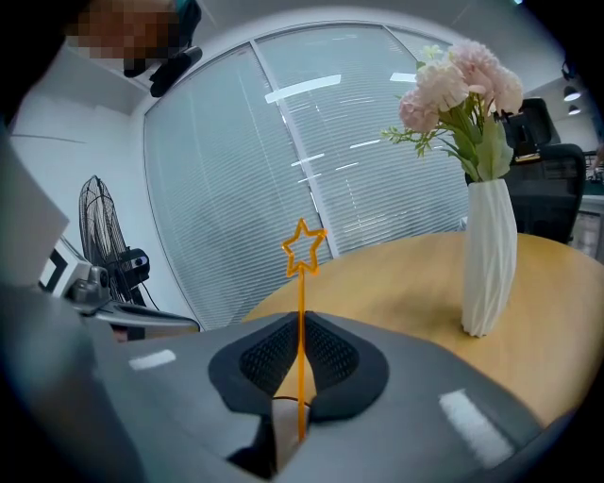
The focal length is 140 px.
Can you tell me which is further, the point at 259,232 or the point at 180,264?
the point at 180,264

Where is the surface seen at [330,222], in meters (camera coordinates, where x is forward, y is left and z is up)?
(0.684, -0.139, 0.089)

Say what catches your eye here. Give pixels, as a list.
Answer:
- wire-caged fan [99,222]

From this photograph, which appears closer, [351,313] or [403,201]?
[351,313]

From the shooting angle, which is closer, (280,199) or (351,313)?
(351,313)

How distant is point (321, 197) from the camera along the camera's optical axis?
2.181 ft

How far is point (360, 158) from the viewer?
614mm

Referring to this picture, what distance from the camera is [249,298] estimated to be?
2.663 feet

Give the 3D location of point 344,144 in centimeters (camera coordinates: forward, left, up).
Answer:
(60.8, -20.9, 46.8)

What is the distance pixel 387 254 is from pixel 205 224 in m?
0.947

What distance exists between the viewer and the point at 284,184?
0.672 m

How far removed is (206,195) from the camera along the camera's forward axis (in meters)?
0.714

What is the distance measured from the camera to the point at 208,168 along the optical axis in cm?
68.4

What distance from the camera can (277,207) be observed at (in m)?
0.696

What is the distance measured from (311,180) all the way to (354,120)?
0.399m

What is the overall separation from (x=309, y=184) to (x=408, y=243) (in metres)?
0.526

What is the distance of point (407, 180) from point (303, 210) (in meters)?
0.569

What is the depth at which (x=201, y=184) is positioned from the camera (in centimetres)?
70.4
